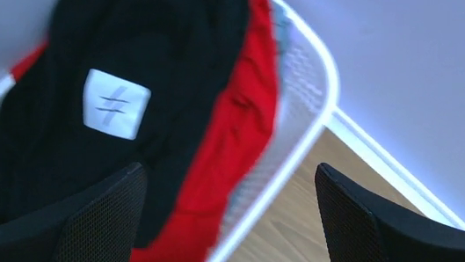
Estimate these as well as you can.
Query: Would the white basket at [309, 85] get closer to the centre if the camera's view shifted left?
Result: no
Query: In a list sorted by decreasing x-coordinate, would an object exactly at the image centre come after or before the black cloth at [154, 15]?
Result: before
Query: Starting from the middle of the photo, should the arm slide left or right to touch the black cloth at [154, 15]?
Result: left
